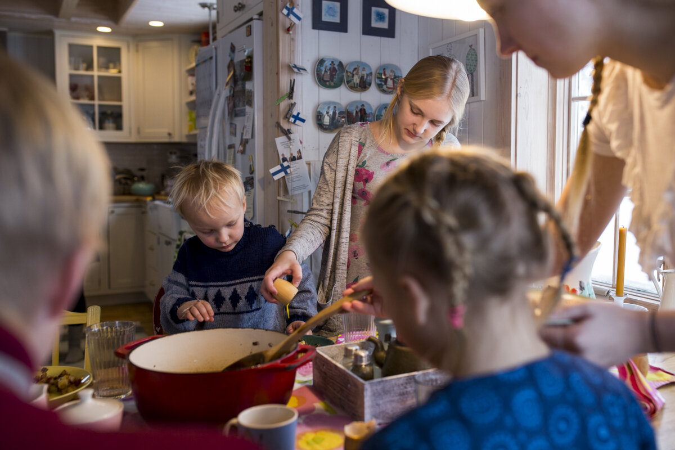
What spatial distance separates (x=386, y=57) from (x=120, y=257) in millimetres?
3411

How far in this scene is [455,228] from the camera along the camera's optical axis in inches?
23.9

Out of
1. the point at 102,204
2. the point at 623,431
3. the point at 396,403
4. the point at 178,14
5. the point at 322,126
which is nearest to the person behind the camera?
the point at 102,204

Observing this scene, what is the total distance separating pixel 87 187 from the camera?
51 cm

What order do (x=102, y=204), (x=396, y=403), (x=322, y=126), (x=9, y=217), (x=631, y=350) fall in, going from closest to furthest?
(x=9, y=217)
(x=102, y=204)
(x=631, y=350)
(x=396, y=403)
(x=322, y=126)

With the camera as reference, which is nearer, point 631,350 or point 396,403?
point 631,350

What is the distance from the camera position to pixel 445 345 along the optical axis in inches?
26.3

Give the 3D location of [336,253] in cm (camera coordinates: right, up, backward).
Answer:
(-1, -11, -205)

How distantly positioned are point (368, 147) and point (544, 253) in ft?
4.57

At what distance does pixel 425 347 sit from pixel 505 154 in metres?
1.67

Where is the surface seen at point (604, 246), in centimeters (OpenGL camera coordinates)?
(107, -9, -221)

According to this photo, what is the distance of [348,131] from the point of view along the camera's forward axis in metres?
2.01

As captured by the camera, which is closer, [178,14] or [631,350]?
[631,350]

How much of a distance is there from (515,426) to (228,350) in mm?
688

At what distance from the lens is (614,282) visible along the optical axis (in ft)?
7.01

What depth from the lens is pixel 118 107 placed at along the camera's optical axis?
533 centimetres

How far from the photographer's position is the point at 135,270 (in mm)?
5227

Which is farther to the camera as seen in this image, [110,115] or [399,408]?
[110,115]

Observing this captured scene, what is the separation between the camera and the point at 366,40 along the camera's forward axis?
2857mm

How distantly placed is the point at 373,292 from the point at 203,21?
4329mm

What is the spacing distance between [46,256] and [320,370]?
2.31 feet

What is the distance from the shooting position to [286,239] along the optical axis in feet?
6.59

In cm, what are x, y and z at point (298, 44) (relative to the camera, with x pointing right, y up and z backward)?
(-19, 89, -271)
